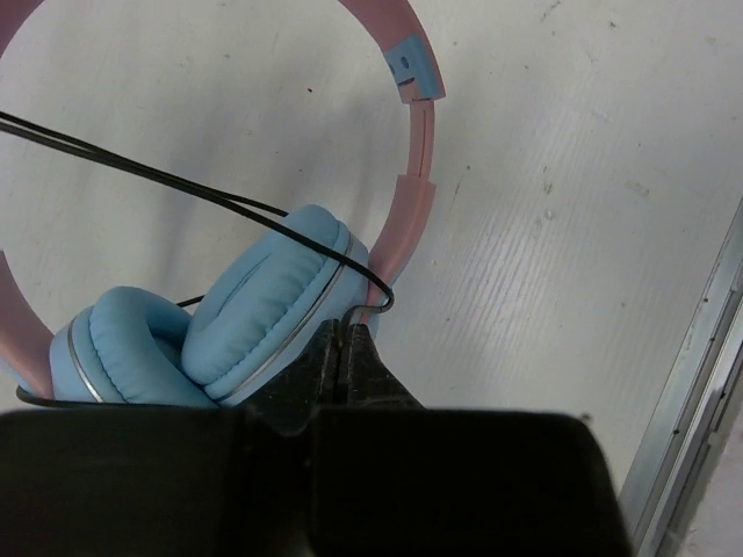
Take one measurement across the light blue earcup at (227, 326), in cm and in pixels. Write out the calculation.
Actual span ≈ 10.7 cm
Opposite edges: (54, 390), (361, 277)
Apparent span = √((361 − 54)² + (390 − 277)²) = 327 px
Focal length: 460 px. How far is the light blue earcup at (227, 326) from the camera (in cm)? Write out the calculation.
Depth = focal length × actual span ÷ apparent span = 460 × 10.7 ÷ 327 = 15.1 cm
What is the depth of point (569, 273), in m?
0.27
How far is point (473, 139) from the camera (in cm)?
26.7
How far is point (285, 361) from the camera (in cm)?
15.3
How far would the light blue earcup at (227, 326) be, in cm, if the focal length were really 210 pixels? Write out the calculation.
Depth = focal length × actual span ÷ apparent span = 210 × 10.7 ÷ 327 = 6.9 cm
